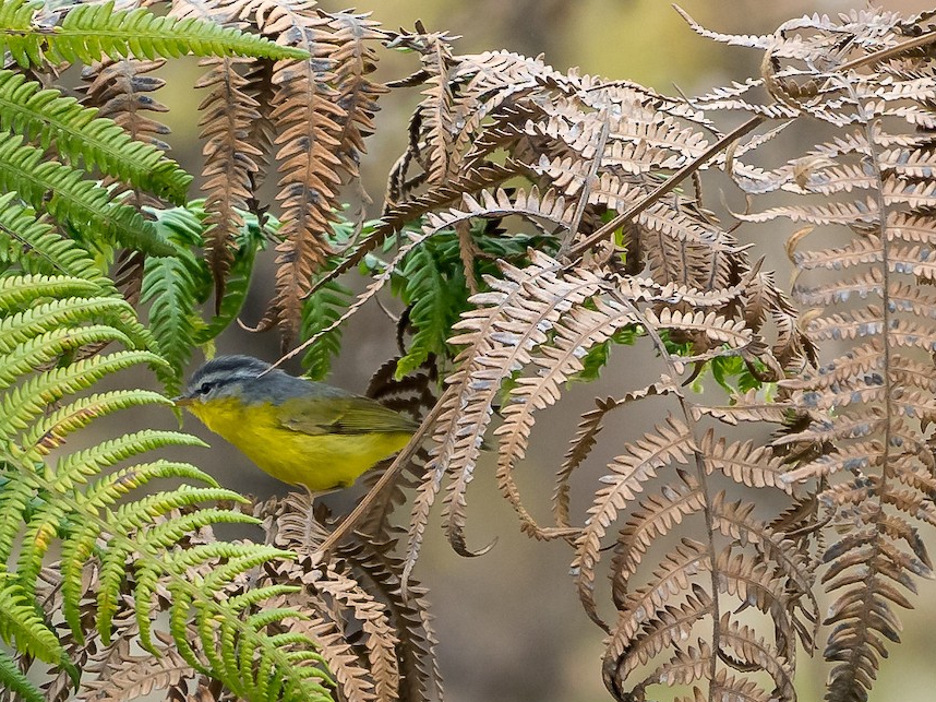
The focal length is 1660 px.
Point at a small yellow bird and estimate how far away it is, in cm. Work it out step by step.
Position in the image: (295, 424)
Opposite edges: (188, 387), (399, 449)
Size in the image = √((399 - 188)² + (449 - 387)²) = 220 px
True size ≈ 7.0 cm
Depth = focal length · true size / size in the image = 1660 · 7.0 / 220 = 52.8 cm
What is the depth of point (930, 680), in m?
0.659
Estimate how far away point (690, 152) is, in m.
0.343
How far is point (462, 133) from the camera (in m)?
0.362
